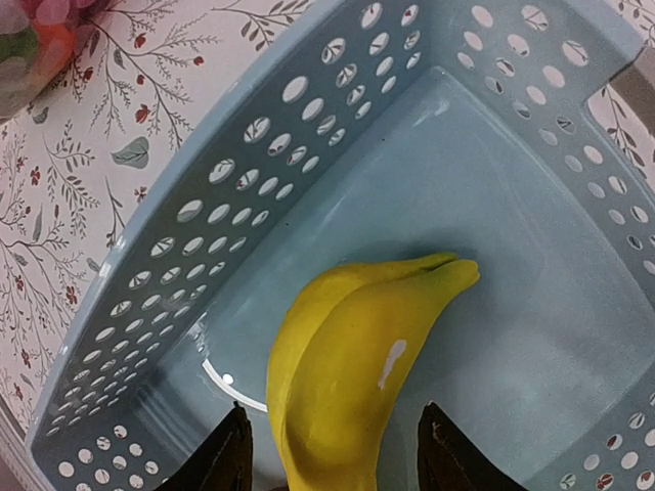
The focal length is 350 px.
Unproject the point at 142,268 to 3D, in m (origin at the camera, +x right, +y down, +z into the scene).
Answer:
(-0.057, 0.008, 0.096)

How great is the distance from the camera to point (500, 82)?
0.105 metres

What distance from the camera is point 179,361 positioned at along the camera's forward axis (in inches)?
7.02

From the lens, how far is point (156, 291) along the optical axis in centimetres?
11.4

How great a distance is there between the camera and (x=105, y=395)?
0.150 metres

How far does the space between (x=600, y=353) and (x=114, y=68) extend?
0.331 m

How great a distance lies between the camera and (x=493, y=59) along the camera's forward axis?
0.097 m

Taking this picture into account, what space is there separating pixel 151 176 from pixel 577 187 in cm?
21.3

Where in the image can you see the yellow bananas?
[348, 358]

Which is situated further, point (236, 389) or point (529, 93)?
point (236, 389)

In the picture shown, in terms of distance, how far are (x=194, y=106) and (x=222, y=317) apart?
113mm

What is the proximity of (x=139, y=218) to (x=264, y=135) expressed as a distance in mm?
41

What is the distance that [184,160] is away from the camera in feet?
0.257

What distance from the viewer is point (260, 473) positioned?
17.3cm

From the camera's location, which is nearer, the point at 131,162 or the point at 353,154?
the point at 353,154

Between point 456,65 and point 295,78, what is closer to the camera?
point 295,78

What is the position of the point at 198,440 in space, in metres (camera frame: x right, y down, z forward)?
(-0.080, 0.121, 0.181)

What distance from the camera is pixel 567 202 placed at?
0.129 m
